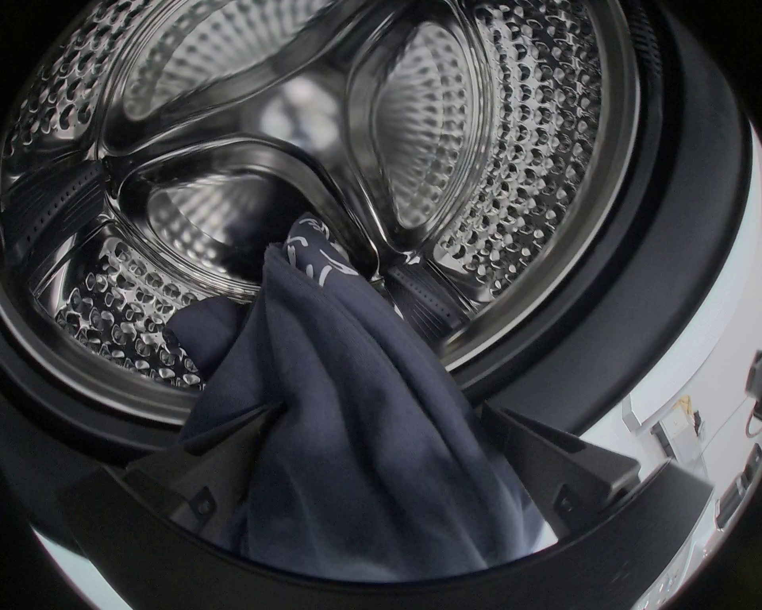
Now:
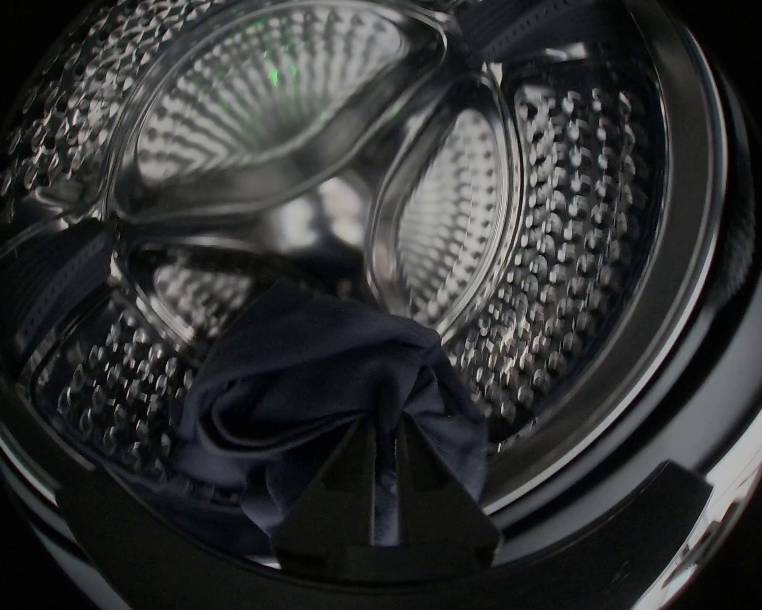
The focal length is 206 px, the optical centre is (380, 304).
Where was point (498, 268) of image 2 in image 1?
[476, 159]
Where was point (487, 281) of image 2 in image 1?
[467, 172]
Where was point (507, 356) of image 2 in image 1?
[496, 234]
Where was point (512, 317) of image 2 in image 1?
[496, 196]
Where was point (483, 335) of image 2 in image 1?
[471, 221]
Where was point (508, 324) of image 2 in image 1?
[493, 204]
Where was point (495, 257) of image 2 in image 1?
[472, 144]
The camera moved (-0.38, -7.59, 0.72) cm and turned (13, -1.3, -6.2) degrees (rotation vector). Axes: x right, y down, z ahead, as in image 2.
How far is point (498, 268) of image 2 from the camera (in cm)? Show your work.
Match in image 1: (476, 159)
Lens distortion: too large to triangulate
Estimated depth ≈ 23.3 cm
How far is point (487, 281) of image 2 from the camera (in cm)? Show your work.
Match in image 1: (467, 172)
Lens distortion: too large to triangulate
Estimated depth ≈ 24.3 cm
